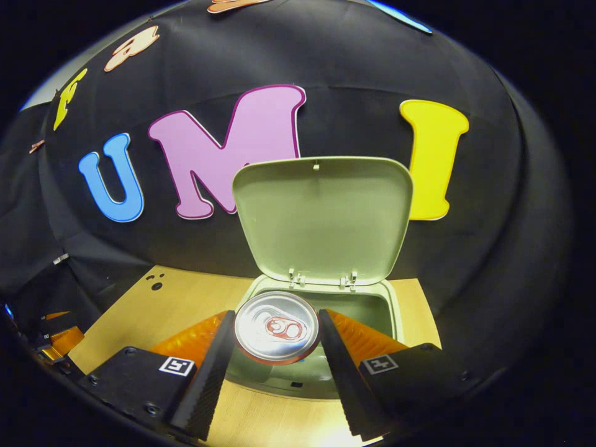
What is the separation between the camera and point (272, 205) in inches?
8.63

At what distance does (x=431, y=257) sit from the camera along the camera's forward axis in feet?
1.579

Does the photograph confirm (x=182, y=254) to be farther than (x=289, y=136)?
Yes

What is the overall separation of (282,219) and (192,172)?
10.98 inches

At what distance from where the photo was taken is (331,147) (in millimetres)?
330

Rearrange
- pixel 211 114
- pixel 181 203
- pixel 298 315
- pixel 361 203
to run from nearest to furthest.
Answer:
1. pixel 298 315
2. pixel 361 203
3. pixel 211 114
4. pixel 181 203

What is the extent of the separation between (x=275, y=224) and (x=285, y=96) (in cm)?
25.3

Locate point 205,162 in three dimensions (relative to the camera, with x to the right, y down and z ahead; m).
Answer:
(-0.185, -0.143, 0.359)

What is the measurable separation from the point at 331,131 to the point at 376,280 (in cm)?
28.1

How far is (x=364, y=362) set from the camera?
63mm

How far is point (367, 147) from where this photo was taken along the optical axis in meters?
0.320

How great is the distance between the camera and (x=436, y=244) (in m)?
0.445

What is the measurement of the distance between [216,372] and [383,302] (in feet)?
0.769

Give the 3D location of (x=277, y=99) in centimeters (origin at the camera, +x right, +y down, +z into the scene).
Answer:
(-2.7, -24.4, 28.1)

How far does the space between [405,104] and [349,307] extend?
420 mm

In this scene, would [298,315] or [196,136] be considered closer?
[298,315]

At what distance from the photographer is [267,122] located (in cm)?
30.8

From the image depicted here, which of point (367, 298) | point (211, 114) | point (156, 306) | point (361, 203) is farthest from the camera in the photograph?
point (156, 306)

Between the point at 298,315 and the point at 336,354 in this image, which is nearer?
the point at 336,354

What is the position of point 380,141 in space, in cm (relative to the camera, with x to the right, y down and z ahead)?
(15.3, -16.7, 30.9)

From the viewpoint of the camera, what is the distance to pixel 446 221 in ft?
1.283

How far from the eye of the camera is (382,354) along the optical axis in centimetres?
7.4

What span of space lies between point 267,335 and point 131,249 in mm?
874
